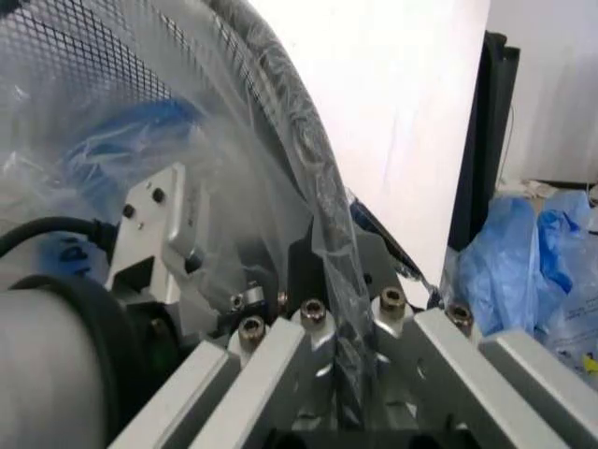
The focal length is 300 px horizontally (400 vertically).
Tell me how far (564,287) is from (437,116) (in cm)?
45.4

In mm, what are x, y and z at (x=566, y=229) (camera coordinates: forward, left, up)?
(649, -599, -3)

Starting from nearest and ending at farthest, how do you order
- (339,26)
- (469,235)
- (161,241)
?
(161,241), (339,26), (469,235)

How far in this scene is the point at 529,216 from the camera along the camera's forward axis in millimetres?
630

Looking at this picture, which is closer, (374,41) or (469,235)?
(374,41)

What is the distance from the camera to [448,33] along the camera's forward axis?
0.40m

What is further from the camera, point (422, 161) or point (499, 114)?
point (499, 114)

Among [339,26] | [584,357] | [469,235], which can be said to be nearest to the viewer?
[339,26]

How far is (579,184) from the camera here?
7.257ft

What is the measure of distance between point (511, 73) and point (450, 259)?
0.56m

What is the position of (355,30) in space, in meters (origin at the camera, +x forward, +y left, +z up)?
(0.380, -0.078, 0.188)

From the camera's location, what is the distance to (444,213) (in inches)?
18.37

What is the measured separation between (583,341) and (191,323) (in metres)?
0.67

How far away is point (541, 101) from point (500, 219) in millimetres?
1995

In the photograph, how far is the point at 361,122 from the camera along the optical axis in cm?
40.8

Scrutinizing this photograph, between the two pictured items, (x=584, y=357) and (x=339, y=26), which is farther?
(x=584, y=357)

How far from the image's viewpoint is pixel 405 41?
395 millimetres

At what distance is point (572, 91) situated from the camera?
210.0 cm

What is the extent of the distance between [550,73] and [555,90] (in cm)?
9.9

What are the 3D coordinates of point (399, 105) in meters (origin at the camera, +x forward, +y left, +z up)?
(0.413, -0.145, 0.127)

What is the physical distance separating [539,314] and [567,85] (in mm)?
2238

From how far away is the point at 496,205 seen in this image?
730 millimetres

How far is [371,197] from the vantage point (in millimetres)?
438
